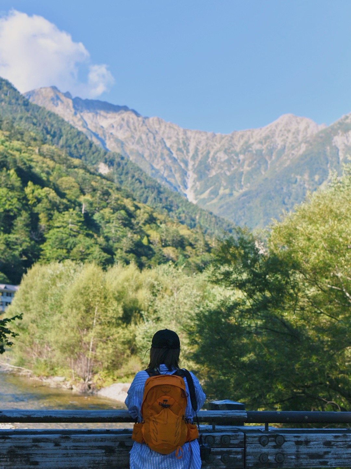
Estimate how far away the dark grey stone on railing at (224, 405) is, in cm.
331.2
